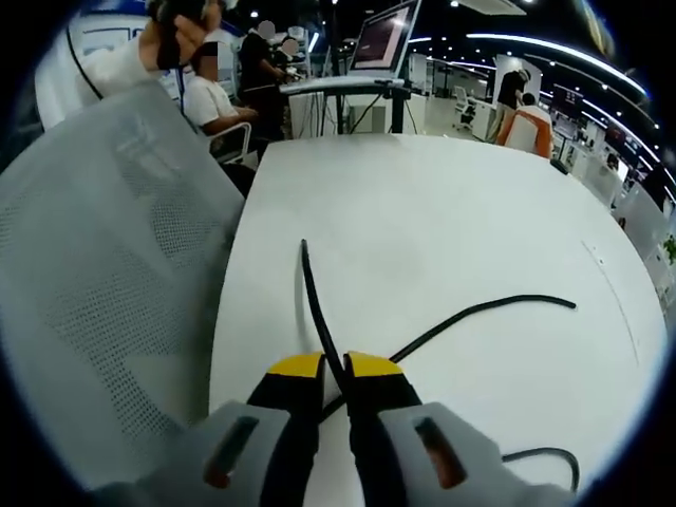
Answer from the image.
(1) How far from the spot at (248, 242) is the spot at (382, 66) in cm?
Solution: About 49.9 cm.
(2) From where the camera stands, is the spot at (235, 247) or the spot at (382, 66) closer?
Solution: The spot at (235, 247).
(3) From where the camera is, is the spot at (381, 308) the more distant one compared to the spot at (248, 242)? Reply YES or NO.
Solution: NO.
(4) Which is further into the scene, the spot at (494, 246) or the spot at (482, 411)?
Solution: The spot at (494, 246).
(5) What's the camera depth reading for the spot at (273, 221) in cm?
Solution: About 26.1 cm.
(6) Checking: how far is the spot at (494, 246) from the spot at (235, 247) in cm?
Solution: About 30.2 cm.
